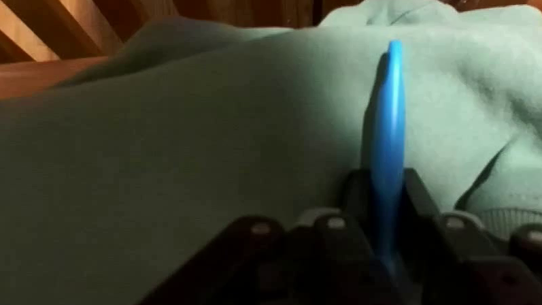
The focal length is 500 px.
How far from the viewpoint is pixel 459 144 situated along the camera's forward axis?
16.6 cm

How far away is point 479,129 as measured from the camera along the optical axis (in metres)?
0.17

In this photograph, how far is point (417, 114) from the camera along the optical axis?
0.537ft

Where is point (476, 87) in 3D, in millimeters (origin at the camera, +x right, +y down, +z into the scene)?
(68, -21, 162)

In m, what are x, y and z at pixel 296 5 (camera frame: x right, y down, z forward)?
(0.054, -0.310, 1.051)

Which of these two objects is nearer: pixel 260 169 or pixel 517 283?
pixel 517 283

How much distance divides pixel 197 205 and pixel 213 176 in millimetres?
11

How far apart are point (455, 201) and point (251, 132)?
0.07 m

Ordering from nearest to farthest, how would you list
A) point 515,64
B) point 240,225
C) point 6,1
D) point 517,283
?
1. point 517,283
2. point 240,225
3. point 515,64
4. point 6,1

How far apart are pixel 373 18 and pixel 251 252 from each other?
136mm

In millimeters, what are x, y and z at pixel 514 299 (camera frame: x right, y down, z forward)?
(42, 25, 86)

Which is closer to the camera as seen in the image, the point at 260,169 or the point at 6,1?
the point at 260,169

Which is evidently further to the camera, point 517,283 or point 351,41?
point 351,41

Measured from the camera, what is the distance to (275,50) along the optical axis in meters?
0.17

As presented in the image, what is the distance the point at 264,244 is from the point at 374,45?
83 millimetres

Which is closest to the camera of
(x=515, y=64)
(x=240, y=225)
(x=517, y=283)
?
(x=517, y=283)

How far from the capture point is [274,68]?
16.7cm

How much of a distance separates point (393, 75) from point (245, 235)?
6.7 cm

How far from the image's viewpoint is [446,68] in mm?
162

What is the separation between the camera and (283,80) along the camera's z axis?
166 millimetres

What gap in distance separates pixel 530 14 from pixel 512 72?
0.08m

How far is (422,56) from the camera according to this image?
16.2cm

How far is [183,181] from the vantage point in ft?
0.54
